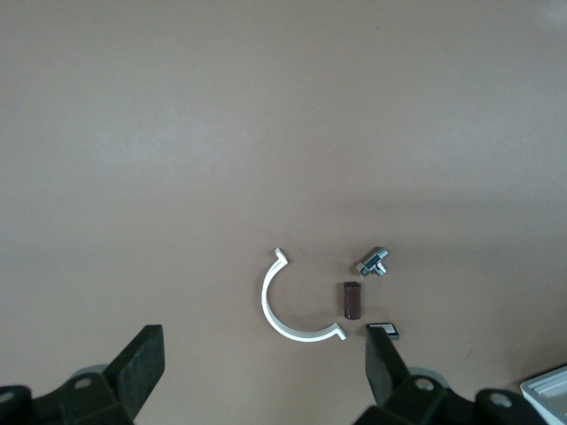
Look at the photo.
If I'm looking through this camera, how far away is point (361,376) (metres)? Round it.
approx. 0.64 m

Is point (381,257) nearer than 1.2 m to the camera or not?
yes

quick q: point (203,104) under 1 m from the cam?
yes

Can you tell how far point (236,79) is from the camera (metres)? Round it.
approx. 0.56 m

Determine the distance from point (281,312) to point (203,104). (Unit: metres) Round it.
approx. 0.39 m

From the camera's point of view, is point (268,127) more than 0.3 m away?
yes

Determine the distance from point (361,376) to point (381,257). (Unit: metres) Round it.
approx. 0.24 m

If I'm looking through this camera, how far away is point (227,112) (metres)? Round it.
approx. 0.57 m

